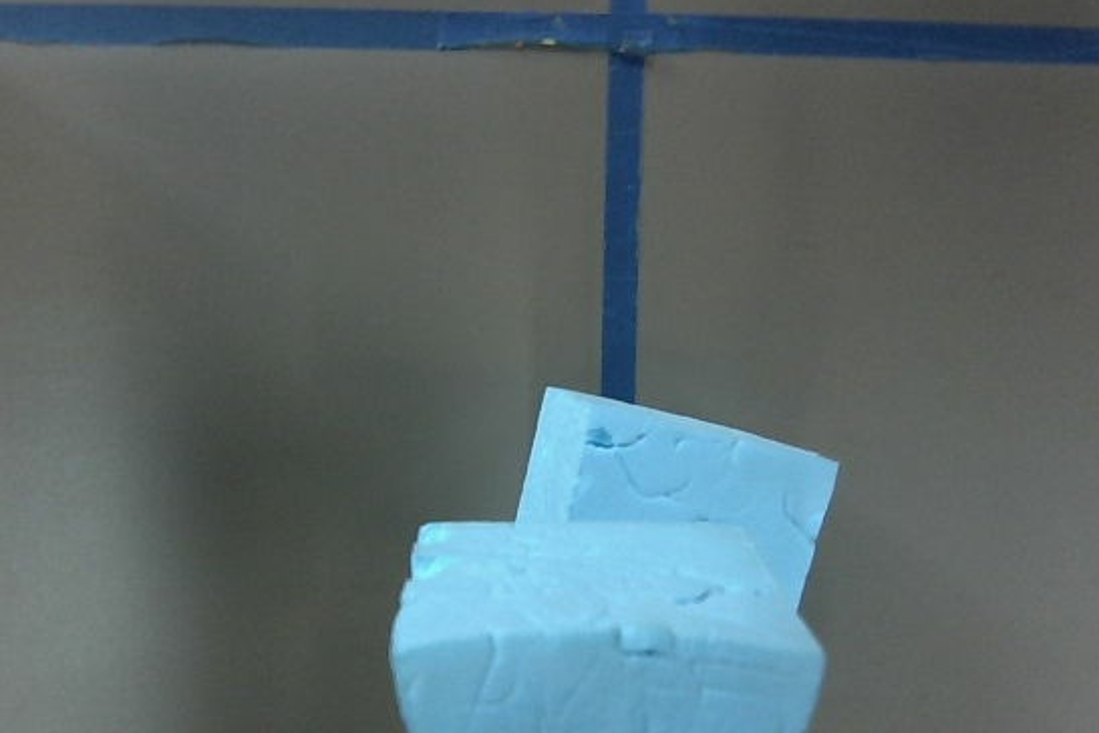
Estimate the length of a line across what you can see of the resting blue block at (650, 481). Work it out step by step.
Physical size ~ 6.6 cm
Edge pixels: (534, 445), (818, 534)
Apparent size = sqrt((818 - 534)**2 + (534 - 445)**2) = 298 px
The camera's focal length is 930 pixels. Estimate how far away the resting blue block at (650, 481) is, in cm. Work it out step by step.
Depth = focal length * physical size / apparent size = 930 * 6.6 / 298 = 20.6 cm
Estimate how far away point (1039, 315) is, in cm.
27.2
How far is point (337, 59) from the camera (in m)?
0.24
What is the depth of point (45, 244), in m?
0.24
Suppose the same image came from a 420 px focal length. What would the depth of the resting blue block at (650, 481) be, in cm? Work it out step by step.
Depth = focal length * physical size / apparent size = 420 * 6.6 / 298 = 9.3 cm
